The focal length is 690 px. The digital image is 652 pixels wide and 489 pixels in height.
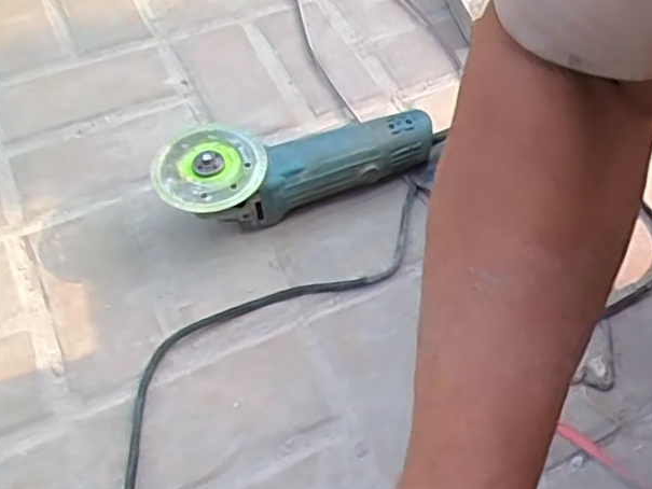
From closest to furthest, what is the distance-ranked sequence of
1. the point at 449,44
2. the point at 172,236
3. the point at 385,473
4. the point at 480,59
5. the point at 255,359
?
1. the point at 480,59
2. the point at 385,473
3. the point at 255,359
4. the point at 172,236
5. the point at 449,44

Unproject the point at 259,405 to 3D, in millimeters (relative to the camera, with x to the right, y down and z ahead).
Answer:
(-57, 138, 594)

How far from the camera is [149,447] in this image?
0.568 meters

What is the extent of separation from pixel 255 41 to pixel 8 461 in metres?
0.537

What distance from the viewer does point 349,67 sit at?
0.804 m

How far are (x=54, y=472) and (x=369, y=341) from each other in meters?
0.279

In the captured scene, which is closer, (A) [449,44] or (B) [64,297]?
(B) [64,297]

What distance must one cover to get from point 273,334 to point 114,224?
0.202 meters

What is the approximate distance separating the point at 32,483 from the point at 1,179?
1.054 feet

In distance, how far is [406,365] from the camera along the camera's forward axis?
605 mm

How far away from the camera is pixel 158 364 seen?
60.7cm

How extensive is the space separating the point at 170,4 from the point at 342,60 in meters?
0.247

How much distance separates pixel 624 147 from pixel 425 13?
63.5cm

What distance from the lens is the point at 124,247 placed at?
26.72 inches

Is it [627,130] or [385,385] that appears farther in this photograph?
[385,385]

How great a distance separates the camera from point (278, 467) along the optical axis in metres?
0.565

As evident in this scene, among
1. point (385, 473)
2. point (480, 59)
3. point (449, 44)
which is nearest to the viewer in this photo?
point (480, 59)

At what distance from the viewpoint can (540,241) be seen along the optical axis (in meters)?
0.276

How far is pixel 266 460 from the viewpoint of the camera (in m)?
0.569

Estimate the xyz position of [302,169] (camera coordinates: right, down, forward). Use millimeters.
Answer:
(-22, -71, 653)

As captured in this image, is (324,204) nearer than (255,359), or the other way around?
(255,359)

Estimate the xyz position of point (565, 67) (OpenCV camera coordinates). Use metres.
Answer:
(0.098, -0.072, 0.275)

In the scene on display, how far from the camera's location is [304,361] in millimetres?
614
